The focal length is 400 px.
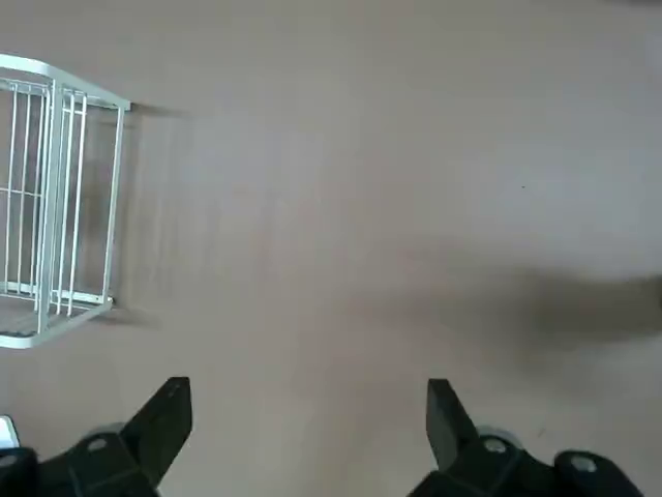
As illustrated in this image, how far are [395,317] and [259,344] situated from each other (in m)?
0.218

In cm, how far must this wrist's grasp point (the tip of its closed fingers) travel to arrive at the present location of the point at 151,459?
6.2

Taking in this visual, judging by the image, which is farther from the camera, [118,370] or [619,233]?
[118,370]

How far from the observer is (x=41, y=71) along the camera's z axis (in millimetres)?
416

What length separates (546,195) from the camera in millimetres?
597

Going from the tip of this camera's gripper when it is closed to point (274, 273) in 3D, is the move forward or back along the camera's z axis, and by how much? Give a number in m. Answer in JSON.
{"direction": "forward", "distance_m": 0.462}

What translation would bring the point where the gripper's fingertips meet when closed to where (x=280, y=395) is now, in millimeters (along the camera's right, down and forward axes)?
(-75, 175, 487)

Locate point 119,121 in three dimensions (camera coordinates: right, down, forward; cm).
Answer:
(-31.4, -19.5, 58.6)

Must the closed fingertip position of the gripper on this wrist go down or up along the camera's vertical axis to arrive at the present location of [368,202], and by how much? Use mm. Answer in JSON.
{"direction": "up", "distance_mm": 128}

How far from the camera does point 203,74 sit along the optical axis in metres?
0.581

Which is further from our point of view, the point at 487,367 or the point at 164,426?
the point at 487,367

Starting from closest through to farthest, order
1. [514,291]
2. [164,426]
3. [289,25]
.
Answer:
[164,426] → [289,25] → [514,291]

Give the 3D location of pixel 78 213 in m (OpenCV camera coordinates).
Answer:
(-0.387, -0.061, 0.605)

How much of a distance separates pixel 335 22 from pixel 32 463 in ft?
2.014

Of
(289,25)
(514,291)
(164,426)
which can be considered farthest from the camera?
(514,291)

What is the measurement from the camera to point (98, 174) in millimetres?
601

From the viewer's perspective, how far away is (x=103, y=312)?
0.630 meters

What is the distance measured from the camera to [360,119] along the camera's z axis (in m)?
0.587

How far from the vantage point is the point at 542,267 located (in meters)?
0.611

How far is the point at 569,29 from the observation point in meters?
0.568

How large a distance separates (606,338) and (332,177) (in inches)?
19.50

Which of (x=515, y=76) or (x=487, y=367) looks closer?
(x=515, y=76)

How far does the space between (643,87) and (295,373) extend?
669 mm

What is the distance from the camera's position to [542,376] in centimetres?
63.3

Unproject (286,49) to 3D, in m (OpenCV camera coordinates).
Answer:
(-0.067, -0.295, 0.575)

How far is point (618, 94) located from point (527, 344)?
0.392m

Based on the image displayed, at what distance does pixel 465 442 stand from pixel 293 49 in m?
0.591
